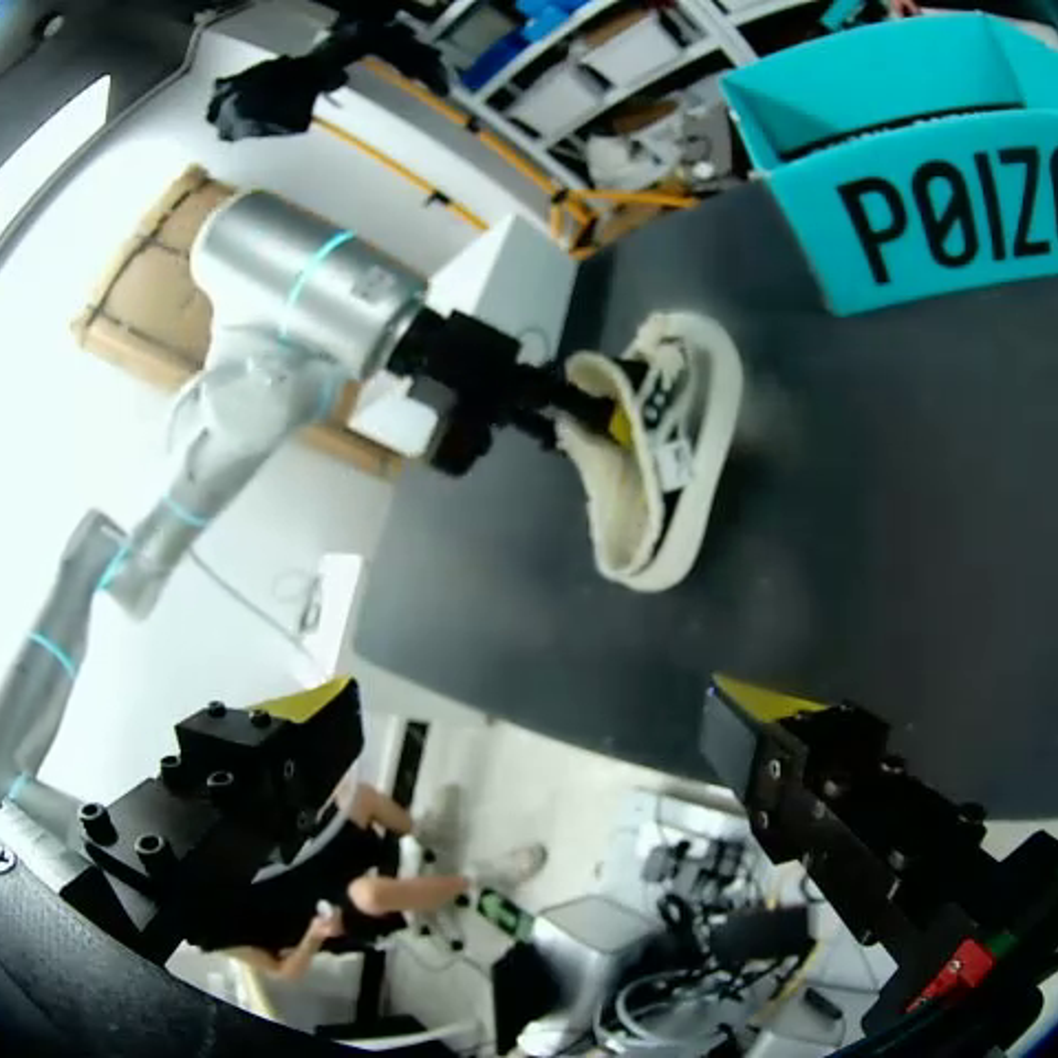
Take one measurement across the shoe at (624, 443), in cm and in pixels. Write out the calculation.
Physical span ≈ 13.8 cm
Opposite edges: (557, 430), (721, 463)
Apparent span = √((721 - 557)² + (463 - 430)²) = 167 px
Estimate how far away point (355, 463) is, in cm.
150.7
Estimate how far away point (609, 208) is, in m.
2.03
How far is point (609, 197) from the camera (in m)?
1.78
